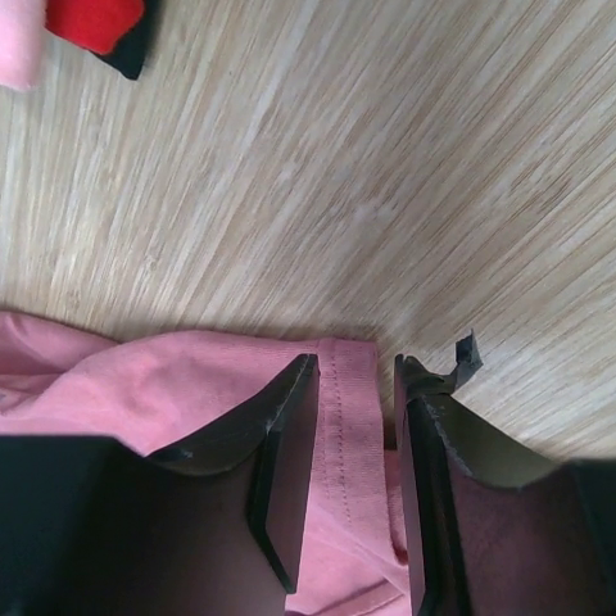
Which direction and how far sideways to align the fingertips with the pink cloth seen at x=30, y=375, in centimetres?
14.8 cm left.
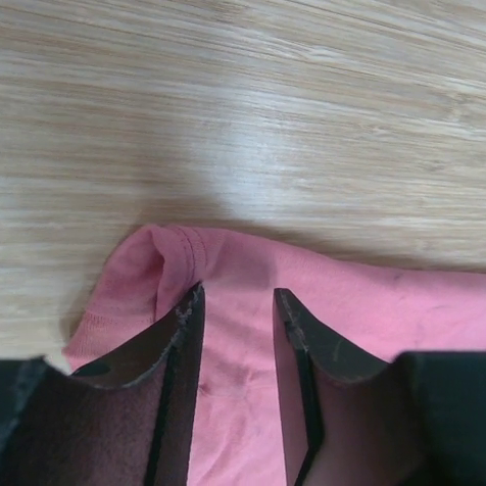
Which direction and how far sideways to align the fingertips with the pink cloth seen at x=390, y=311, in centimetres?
7.2 cm right.
